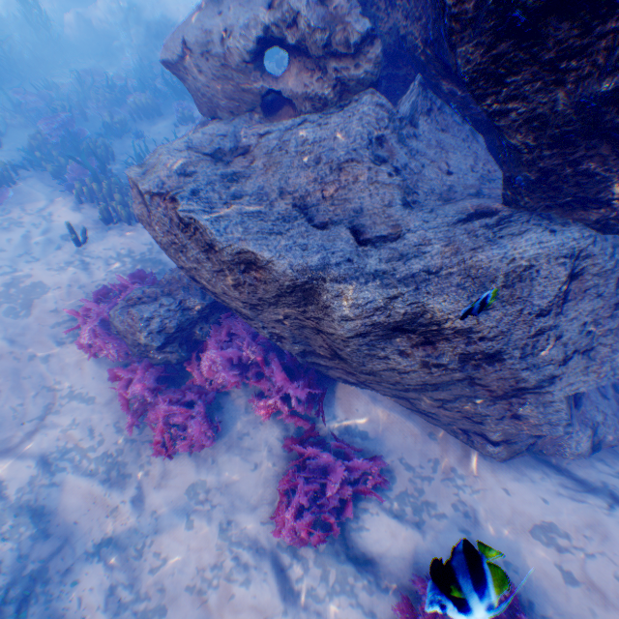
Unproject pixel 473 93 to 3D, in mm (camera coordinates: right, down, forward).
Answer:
(1480, -1952, 2795)

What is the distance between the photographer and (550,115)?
2635mm

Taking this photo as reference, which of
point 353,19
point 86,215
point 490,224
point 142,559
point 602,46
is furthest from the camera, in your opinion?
point 86,215

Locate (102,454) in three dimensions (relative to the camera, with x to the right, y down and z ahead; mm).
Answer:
(-3776, 2632, 5633)

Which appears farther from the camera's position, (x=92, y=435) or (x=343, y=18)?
(x=92, y=435)

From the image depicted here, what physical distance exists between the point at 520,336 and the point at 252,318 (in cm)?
361

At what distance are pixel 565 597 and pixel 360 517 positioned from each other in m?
2.66

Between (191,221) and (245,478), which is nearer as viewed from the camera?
(191,221)

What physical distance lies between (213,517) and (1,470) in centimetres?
394

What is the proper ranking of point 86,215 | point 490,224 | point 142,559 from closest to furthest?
1. point 490,224
2. point 142,559
3. point 86,215

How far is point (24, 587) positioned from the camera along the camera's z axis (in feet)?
15.2

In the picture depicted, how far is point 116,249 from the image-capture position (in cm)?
826

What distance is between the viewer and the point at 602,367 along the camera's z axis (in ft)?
14.0

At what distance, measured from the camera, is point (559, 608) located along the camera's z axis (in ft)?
12.6

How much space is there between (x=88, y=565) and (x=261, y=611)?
109 inches

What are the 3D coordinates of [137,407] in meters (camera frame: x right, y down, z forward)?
(-3.29, 1.88, 5.93)

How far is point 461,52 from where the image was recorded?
2.57 metres

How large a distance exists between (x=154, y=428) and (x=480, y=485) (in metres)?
5.76

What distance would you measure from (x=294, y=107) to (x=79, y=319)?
19.6 ft

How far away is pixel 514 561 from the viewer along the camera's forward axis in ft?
14.1

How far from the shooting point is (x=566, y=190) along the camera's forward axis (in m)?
3.29

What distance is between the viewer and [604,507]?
4.52 m

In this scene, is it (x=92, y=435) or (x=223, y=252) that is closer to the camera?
(x=223, y=252)
